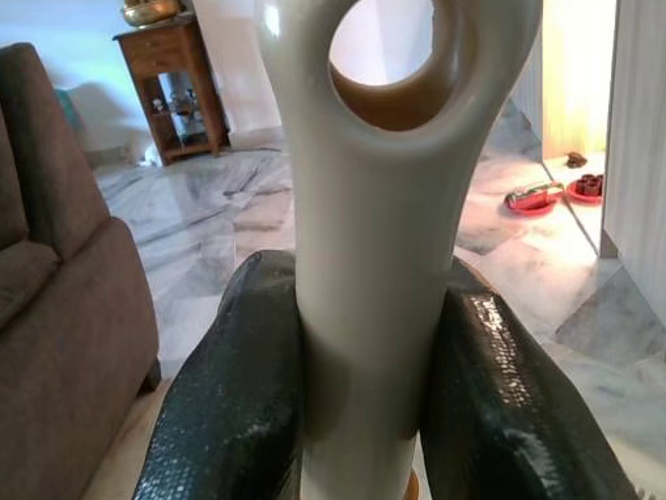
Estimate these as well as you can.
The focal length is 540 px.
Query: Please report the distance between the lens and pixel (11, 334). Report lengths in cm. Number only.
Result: 83.1
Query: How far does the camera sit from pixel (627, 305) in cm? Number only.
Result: 124.2
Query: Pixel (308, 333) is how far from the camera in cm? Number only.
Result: 7.2
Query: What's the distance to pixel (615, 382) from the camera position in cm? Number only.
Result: 106.6
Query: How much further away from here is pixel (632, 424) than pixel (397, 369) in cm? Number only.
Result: 90.5
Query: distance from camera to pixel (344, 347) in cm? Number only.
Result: 7.0
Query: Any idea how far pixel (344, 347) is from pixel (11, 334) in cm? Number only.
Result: 92.3
